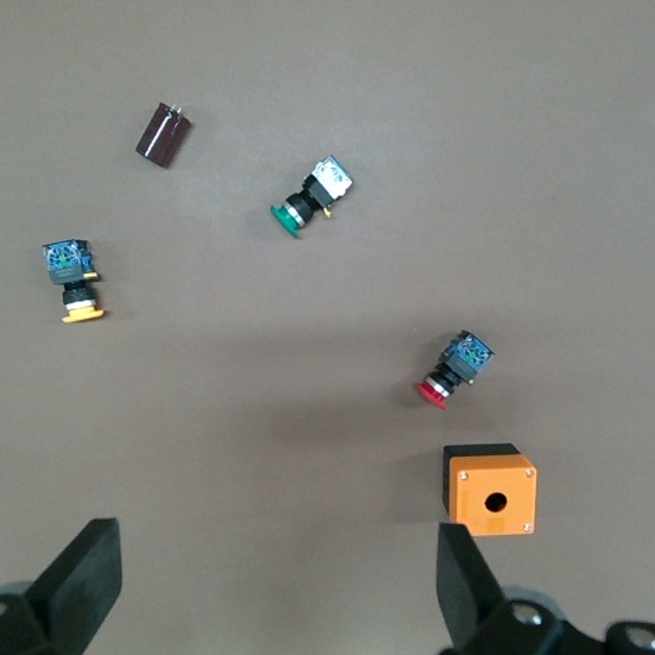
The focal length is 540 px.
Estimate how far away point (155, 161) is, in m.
0.507
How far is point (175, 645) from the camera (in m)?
0.630
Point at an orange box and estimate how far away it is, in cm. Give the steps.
Position in the image: (488, 478)
Opposite edges: (490, 444), (490, 534)
Size in pixels = 534 - 444 = 90 px
Real size ≈ 9.1 cm
Depth = focal length · real size / size in pixels = 540 · 9.1 / 90 = 54.6 cm
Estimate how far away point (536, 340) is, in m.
0.558
